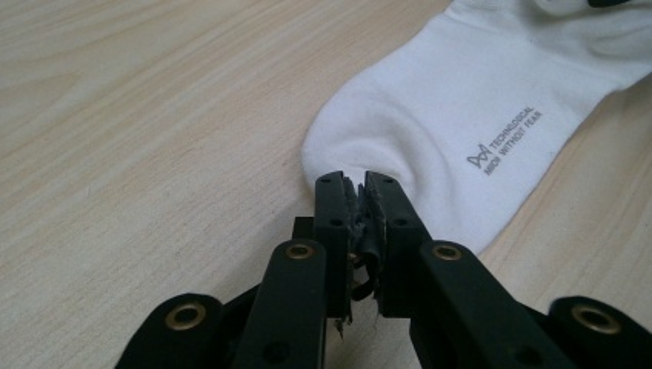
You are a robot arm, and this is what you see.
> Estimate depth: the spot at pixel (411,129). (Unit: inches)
About 4.7 in
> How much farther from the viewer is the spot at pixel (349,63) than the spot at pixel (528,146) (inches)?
About 1.0 in
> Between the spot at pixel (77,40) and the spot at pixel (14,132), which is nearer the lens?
The spot at pixel (14,132)
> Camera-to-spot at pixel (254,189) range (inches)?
About 4.6 in
